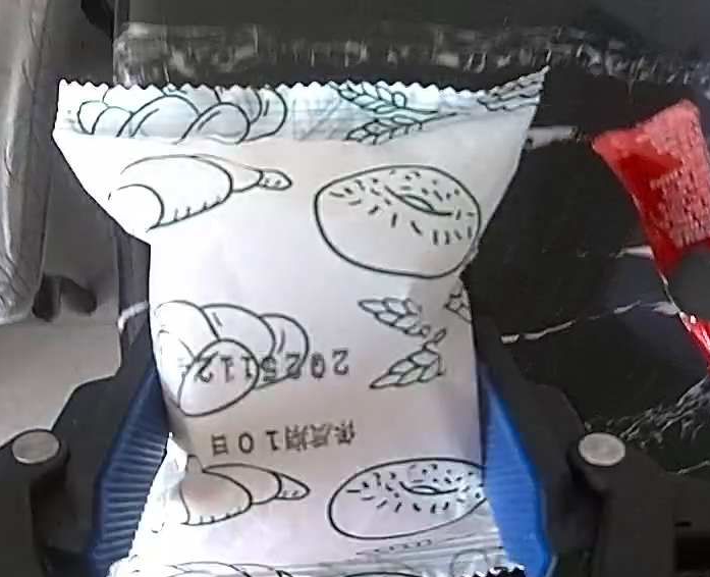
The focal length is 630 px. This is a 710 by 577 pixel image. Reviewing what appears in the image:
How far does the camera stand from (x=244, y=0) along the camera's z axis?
0.755 feet

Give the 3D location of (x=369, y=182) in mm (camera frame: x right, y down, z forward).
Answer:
(2, -15, 87)

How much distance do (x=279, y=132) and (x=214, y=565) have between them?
0.225 feet

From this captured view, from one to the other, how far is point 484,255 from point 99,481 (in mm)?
206

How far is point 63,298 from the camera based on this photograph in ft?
2.123

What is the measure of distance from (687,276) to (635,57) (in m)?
0.211

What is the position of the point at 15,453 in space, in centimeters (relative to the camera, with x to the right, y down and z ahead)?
(-4.3, 2.3, 7.1)

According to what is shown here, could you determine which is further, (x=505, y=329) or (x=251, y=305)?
(x=505, y=329)

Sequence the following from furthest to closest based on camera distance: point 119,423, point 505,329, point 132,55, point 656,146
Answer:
point 505,329 → point 132,55 → point 656,146 → point 119,423

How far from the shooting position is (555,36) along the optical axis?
27.3 cm

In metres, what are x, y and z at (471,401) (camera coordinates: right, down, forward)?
(0.018, 0.018, 0.096)

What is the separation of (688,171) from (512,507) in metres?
0.092

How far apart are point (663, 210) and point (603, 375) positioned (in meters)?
0.159

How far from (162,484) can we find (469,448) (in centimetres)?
4.8

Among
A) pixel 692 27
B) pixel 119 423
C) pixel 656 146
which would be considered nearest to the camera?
pixel 119 423

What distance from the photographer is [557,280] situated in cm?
26.6

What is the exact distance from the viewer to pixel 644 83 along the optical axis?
0.288 metres

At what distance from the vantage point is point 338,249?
8.7cm

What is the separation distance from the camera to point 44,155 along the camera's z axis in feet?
1.627

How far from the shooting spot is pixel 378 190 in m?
0.087

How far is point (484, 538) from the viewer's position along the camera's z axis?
100 millimetres

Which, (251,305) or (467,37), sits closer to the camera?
(251,305)

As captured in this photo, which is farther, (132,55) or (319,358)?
(132,55)
